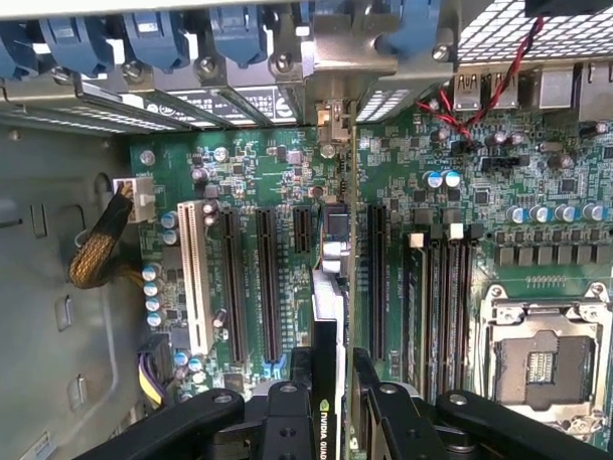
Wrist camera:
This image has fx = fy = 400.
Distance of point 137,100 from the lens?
The camera is 132 mm from point 137,100.

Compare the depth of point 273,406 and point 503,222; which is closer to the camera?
Point 273,406 is nearer.

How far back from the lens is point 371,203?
About 217 mm from the camera.

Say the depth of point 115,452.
I'd estimate 79 mm.

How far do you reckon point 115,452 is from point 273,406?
37 mm or so.

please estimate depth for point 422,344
Depth: 228 mm.

